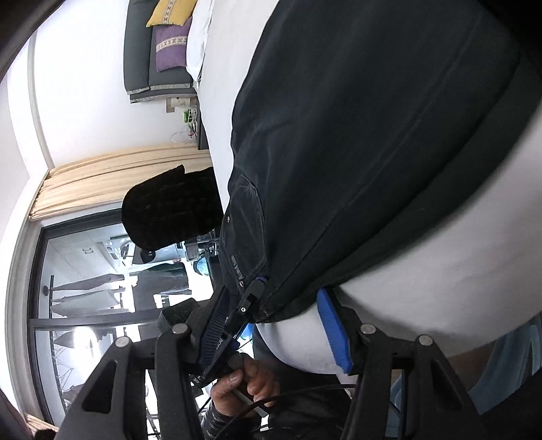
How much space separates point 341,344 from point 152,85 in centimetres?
183.3

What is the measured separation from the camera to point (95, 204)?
3.774ft

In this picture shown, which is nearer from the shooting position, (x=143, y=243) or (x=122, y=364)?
(x=122, y=364)

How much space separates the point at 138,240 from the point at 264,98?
134.4 centimetres

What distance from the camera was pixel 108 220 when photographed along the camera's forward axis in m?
1.314

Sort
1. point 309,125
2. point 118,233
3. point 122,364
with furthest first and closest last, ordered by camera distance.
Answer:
point 118,233 → point 309,125 → point 122,364

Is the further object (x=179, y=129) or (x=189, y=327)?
(x=179, y=129)

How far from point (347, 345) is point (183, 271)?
246.7 cm

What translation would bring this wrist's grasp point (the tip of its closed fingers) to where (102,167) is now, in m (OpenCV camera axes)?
(-1.463, -0.620, 1.163)

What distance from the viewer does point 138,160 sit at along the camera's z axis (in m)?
1.430

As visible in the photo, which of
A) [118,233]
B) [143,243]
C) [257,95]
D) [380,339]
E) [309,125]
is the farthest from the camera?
[118,233]

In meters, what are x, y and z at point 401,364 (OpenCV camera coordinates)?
(0.059, 0.059, 0.067)

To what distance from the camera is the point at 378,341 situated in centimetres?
7.5

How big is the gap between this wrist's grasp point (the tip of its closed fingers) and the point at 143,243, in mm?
1350

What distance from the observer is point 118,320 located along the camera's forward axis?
2.831 feet

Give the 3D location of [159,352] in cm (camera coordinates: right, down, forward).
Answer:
(-4.2, 4.4, 6.1)

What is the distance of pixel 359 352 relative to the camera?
75 millimetres

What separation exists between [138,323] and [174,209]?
73.6cm

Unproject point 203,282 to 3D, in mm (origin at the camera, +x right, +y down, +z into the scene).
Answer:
(-823, 580, 2401)

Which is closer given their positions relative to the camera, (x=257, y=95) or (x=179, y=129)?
(x=257, y=95)

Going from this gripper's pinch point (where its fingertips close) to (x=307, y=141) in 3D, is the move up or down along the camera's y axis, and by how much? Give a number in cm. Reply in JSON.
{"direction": "up", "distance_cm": 9.2}

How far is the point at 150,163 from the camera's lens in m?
1.441

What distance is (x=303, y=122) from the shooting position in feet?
0.381

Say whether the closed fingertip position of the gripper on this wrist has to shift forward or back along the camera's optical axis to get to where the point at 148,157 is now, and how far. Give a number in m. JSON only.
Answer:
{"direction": "forward", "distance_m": 1.345}

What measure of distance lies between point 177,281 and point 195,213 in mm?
1329

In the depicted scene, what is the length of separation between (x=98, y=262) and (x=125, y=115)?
153.4cm

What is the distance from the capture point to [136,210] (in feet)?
3.730
